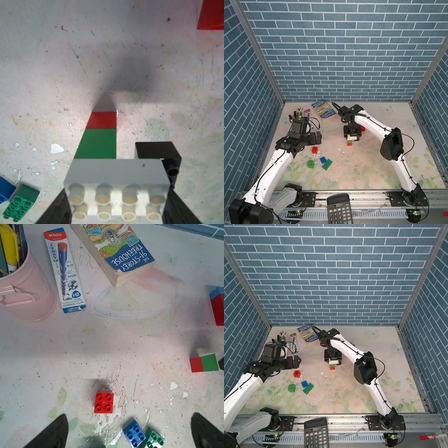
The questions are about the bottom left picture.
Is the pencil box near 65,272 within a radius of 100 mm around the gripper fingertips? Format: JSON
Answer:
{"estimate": false}
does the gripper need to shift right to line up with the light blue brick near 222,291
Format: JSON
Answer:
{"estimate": true}
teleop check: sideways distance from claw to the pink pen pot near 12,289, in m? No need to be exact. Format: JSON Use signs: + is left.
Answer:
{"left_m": 0.16}
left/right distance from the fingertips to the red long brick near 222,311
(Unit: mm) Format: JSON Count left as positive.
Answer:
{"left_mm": -253}
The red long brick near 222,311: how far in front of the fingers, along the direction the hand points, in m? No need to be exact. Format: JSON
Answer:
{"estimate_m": 0.28}
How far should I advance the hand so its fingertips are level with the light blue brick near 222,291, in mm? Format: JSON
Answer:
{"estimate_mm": 313}
